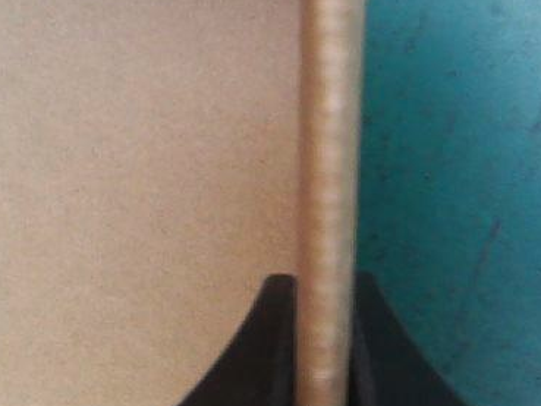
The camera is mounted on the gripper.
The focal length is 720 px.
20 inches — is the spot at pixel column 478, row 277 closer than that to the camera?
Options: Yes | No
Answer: Yes
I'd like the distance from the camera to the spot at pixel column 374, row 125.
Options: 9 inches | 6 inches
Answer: 9 inches
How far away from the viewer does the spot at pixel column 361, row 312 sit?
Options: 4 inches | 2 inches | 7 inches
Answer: 4 inches
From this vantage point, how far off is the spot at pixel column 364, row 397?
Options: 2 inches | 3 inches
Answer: 3 inches
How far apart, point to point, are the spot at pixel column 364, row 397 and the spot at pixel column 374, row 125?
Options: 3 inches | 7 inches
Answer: 7 inches
